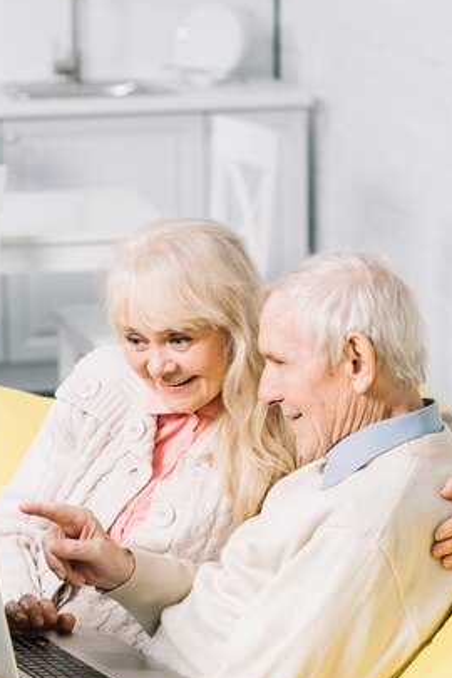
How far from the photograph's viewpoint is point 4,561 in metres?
2.24

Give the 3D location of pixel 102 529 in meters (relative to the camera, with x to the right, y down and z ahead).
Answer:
(-0.15, 0.24, 2.09)

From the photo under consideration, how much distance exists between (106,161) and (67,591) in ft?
10.9

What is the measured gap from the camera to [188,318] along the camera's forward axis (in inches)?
85.7

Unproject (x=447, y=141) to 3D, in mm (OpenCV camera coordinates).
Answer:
(557, -496, 4290)

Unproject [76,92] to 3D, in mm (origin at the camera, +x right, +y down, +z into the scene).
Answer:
(-496, -814, 5630)

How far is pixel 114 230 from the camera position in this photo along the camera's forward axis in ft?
13.1

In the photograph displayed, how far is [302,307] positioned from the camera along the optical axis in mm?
1875

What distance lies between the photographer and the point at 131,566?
2.04 m

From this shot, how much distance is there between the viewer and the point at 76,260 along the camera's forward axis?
395 cm

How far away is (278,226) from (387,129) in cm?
83

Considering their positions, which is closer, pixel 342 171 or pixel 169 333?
pixel 169 333

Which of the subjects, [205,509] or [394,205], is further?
[394,205]

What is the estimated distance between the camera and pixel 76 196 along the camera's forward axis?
432cm

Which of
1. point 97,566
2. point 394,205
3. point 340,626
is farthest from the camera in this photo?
point 394,205

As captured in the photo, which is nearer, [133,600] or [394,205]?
[133,600]

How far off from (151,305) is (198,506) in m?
0.26

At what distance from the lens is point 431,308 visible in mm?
4400

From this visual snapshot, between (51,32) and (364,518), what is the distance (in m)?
4.33

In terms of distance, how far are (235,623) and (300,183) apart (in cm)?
374

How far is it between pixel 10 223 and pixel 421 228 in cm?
111

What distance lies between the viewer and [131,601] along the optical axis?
6.73 feet

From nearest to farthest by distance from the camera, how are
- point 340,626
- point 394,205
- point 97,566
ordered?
point 340,626, point 97,566, point 394,205
